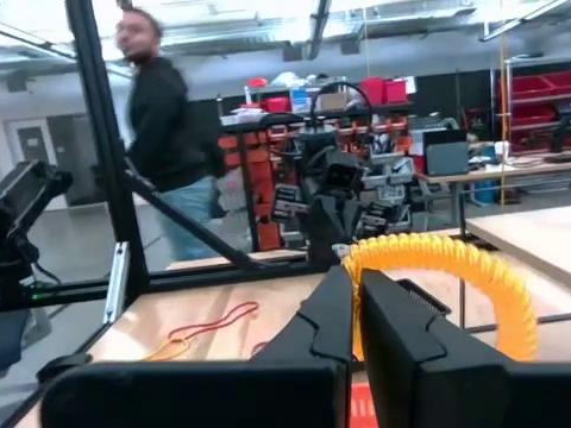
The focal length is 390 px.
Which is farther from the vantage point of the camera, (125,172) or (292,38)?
(292,38)

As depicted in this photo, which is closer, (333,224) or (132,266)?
(333,224)

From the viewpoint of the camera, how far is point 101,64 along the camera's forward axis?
0.67m

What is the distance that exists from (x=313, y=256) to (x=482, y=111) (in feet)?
11.20

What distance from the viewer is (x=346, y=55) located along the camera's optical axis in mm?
3563

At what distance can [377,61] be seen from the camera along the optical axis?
3.53m

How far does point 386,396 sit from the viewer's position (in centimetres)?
7.2

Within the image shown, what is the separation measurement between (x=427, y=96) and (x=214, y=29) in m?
2.06

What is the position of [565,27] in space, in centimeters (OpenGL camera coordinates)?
(259.1, 172.4, -335.7)

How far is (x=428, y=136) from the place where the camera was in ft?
6.65

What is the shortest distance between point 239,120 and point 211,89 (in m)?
1.42

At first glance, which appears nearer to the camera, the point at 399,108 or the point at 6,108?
the point at 399,108

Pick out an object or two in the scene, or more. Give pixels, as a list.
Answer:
- person (164, 119)
- yellow coiled ring (456, 255)

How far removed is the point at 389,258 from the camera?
10.0cm

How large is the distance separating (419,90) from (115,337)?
3485 mm

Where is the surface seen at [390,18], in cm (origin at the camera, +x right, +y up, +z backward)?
(96.7, 179.1, -345.9)

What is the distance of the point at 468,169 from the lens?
2033 millimetres

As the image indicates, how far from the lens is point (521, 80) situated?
3.36m
